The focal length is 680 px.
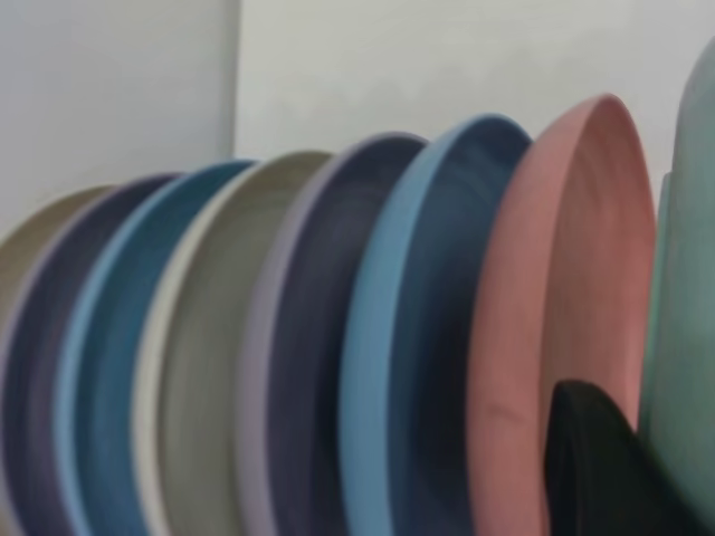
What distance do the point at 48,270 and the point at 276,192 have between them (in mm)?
88

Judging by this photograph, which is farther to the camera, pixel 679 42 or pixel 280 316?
pixel 679 42

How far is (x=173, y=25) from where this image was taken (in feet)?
1.425

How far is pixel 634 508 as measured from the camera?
8.8 cm

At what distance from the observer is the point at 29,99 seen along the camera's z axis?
0.343 m

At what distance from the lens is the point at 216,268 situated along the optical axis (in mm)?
235

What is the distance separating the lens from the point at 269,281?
0.665ft

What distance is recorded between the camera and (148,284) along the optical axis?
24.3cm

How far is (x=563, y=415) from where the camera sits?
0.370ft

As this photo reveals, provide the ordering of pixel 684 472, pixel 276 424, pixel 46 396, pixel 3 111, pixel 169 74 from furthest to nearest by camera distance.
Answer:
1. pixel 169 74
2. pixel 3 111
3. pixel 46 396
4. pixel 276 424
5. pixel 684 472

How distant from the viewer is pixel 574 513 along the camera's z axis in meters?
0.087

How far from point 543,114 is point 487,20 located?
0.229 feet

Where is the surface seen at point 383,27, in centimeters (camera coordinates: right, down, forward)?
(1.2, -15.7, 43.3)

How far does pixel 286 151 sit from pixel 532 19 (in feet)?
0.565

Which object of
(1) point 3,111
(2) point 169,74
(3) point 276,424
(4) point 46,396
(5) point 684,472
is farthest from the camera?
(2) point 169,74

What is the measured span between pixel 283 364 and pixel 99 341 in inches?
2.71

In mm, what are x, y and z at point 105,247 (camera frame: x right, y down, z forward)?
(-99, -11, 264)

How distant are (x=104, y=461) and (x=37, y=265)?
0.081 m

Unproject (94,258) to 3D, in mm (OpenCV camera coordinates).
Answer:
(-102, -7, 261)

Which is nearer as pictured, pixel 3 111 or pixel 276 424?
pixel 276 424

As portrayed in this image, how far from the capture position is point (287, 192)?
26.9 cm

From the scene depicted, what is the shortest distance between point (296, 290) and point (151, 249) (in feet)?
0.231

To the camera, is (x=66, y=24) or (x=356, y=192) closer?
(x=356, y=192)
